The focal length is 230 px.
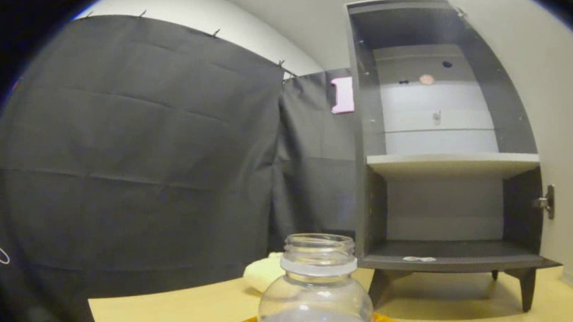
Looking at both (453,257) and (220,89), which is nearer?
(453,257)

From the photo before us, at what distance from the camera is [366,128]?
1.424 feet

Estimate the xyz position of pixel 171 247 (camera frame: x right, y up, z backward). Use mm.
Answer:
(-521, -399, -824)

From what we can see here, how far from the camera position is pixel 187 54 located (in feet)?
3.337

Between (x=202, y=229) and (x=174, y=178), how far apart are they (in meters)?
0.298

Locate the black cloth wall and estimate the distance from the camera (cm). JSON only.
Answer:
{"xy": [133, 155], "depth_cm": 78.7}

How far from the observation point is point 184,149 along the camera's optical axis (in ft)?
3.197

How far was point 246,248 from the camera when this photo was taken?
3.565 ft

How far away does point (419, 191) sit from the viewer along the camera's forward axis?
572mm

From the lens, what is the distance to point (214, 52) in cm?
117.0

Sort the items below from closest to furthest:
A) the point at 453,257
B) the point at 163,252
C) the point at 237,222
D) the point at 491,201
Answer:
the point at 453,257
the point at 491,201
the point at 163,252
the point at 237,222

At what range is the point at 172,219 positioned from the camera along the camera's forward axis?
0.867 metres

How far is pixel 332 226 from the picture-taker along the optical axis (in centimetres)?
105.0

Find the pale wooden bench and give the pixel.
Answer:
[168, 309]

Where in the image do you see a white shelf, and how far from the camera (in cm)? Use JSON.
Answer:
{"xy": [449, 165], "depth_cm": 34.6}

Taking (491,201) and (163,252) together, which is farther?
(163,252)

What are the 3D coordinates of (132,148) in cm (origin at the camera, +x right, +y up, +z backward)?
(-64.7, 9.5, -78.8)

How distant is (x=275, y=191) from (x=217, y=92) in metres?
0.720

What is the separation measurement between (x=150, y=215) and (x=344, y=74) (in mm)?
1463

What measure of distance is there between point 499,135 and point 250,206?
1.155m
